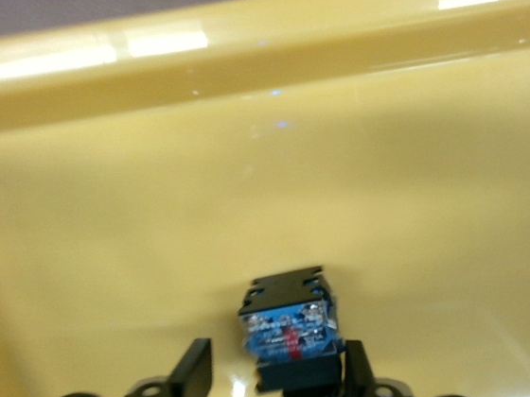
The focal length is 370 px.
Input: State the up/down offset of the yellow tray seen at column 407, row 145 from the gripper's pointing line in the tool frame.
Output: up: 9.4 cm
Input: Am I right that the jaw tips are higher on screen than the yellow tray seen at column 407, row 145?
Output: no
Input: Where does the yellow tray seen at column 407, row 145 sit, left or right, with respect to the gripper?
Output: right
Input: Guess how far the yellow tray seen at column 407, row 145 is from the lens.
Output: 14.9 cm
